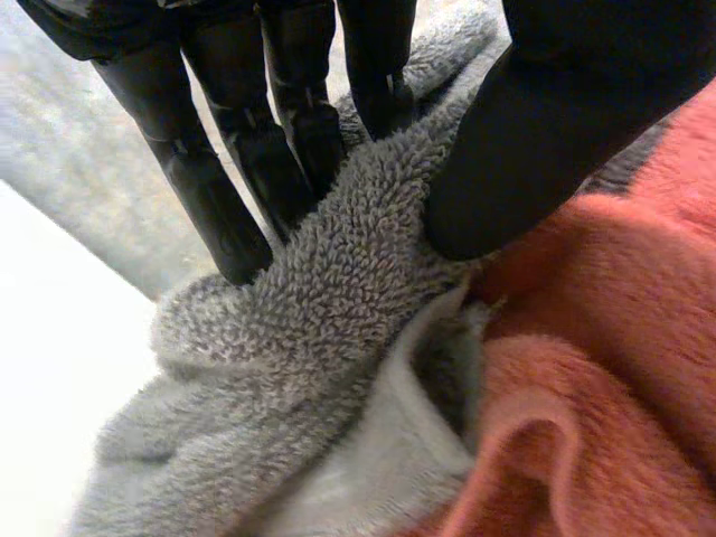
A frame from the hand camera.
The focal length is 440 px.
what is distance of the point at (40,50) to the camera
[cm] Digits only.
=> 40.8
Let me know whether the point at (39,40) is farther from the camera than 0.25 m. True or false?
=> true
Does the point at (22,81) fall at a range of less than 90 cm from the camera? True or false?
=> true
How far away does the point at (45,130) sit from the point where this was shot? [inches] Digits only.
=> 16.5
